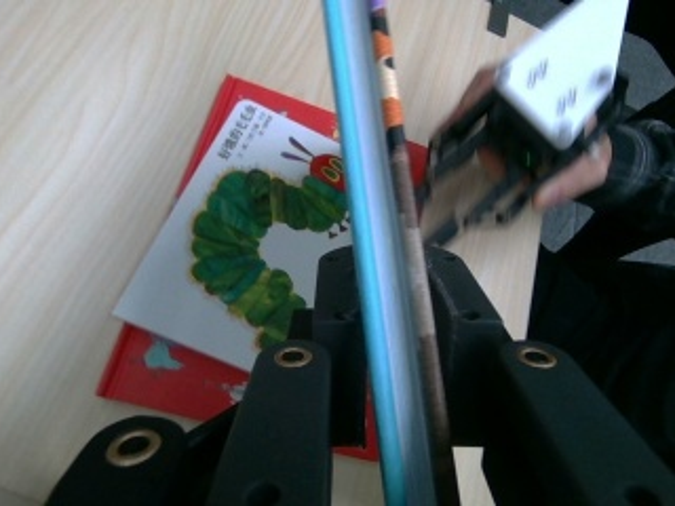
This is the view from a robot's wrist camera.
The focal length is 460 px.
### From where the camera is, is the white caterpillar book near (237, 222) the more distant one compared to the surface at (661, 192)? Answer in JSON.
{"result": false}

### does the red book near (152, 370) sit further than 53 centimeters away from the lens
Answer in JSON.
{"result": false}

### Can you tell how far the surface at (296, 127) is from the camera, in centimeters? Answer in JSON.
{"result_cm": 34.3}

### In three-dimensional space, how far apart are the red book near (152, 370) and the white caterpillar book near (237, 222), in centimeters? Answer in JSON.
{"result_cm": 10.5}

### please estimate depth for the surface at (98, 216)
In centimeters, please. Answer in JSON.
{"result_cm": 30.6}

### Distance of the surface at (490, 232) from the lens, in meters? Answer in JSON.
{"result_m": 0.384}

